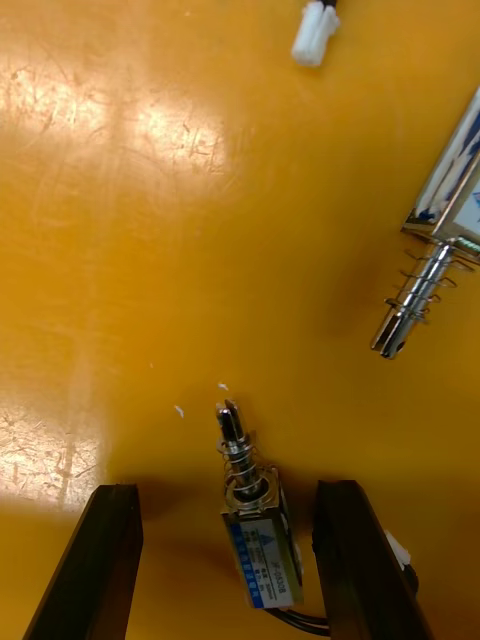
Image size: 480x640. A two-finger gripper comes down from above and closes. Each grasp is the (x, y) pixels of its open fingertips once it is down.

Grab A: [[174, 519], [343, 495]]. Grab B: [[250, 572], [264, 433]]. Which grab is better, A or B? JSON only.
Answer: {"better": "A", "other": "slips"}

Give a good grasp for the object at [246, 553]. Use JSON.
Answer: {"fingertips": [[181, 509], [328, 479]]}

